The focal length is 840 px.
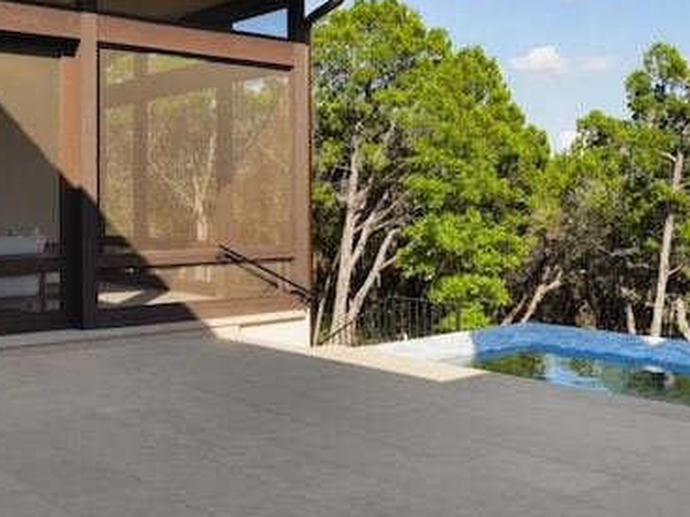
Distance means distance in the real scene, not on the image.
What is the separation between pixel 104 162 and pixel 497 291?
12034mm

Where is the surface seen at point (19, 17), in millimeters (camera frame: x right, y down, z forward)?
(-2189, -1619, 5456)

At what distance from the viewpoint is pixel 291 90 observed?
6.94m

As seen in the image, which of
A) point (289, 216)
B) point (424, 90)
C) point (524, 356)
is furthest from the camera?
point (424, 90)

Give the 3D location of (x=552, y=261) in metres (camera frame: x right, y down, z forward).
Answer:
(4.89, 0.05, 20.13)

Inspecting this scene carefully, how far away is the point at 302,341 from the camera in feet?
23.1

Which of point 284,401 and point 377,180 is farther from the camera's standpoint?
point 377,180

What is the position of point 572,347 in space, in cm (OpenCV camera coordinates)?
(241, 94, 911)

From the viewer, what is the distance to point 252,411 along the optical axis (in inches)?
158

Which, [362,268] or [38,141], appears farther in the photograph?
[362,268]

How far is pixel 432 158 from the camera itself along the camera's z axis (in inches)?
644

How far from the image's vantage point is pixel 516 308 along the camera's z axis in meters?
21.4

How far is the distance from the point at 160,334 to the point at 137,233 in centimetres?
77

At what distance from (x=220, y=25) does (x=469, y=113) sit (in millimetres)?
11199

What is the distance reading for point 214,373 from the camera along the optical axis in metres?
4.92

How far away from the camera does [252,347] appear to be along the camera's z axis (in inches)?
234

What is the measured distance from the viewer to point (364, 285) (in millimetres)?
18684

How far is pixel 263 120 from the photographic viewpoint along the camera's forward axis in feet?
23.1

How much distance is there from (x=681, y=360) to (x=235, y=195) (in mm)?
4765

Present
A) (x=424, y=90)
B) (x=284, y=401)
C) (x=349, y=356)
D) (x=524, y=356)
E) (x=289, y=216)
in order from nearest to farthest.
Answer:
(x=284, y=401), (x=349, y=356), (x=289, y=216), (x=524, y=356), (x=424, y=90)

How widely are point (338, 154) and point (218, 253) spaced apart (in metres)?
11.1

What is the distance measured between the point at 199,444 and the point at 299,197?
3780mm

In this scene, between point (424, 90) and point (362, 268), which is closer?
point (424, 90)
